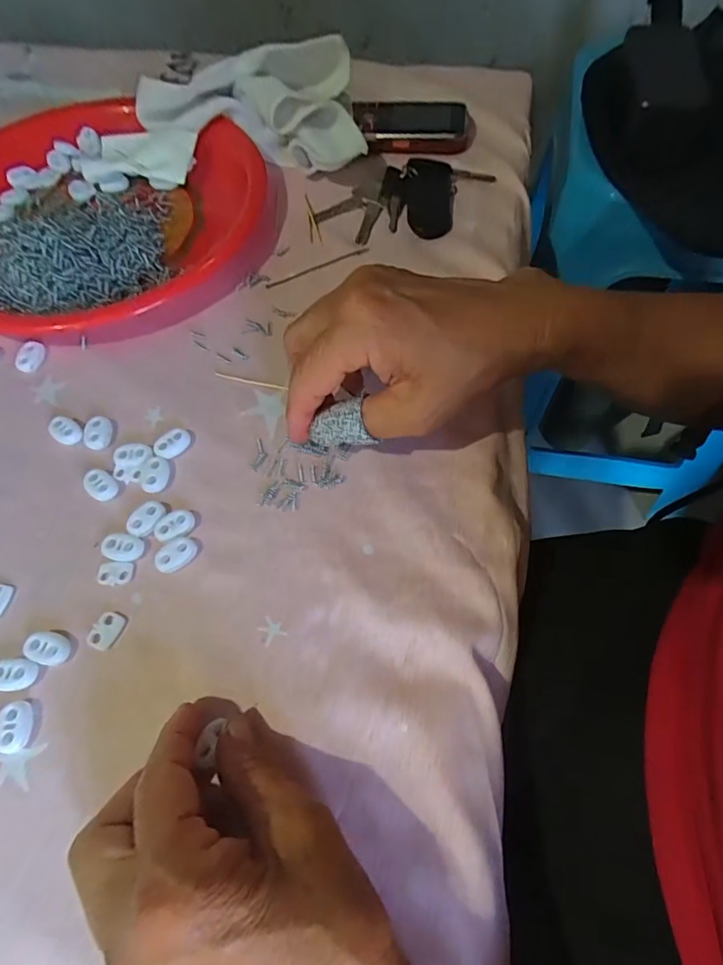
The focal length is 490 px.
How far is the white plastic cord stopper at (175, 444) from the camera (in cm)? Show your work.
Edges: (154, 455), (190, 433)
True size ≈ 2.5 cm
Size in the image = sqrt((190 - 154)^2 + (455 - 433)^2) = 42 px
Depth = focal length * true size / size in the image = 490 * 2.5 / 42 = 29.2 cm
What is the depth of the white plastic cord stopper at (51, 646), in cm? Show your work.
Edges: (22, 649), (73, 649)
True size ≈ 2.6 cm
Size in the image = 73 - 22 = 51 px
Depth = focal length * true size / size in the image = 490 * 2.6 / 51 = 25.0 cm
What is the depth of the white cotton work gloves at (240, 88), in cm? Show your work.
Edges: (83, 175), (363, 134)
True size ≈ 22.1 cm
Size in the image = sqrt((363 - 83)^2 + (175 - 134)^2) = 283 px
Depth = focal length * true size / size in the image = 490 * 22.1 / 283 = 38.3 cm
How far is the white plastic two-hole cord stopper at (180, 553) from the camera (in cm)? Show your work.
Edges: (155, 567), (197, 541)
True size ≈ 2.7 cm
Size in the image = sqrt((197 - 155)^2 + (567 - 541)^2) = 49 px
Depth = focal length * true size / size in the image = 490 * 2.7 / 49 = 27.0 cm
